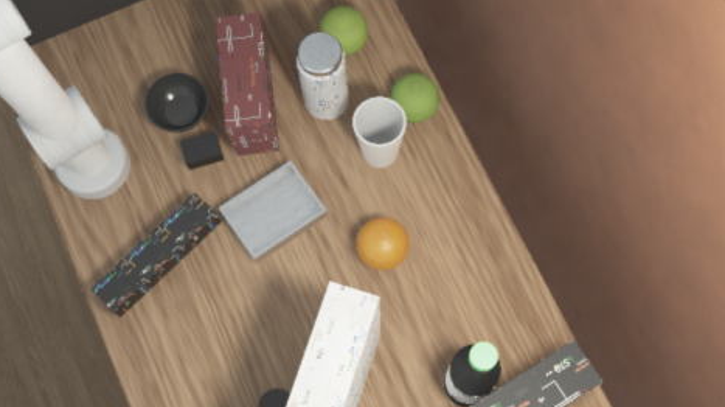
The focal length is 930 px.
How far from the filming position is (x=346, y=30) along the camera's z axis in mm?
1323

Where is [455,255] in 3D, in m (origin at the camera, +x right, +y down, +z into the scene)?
(0.129, 0.072, 1.276)

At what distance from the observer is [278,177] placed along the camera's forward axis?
4.310 feet

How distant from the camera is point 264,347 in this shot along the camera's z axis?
124.1cm

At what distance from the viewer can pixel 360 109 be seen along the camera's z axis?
4.073 ft

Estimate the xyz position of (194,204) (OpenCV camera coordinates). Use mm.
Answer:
(-229, 2, 1270)

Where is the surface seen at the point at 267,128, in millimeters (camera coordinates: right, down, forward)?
(-127, -100, 1254)

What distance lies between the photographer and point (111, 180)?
128.8 centimetres

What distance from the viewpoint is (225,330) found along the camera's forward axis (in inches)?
49.20

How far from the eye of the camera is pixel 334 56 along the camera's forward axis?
121.3cm

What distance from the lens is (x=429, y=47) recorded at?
171.3 cm

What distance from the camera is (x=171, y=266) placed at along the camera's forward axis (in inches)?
50.01
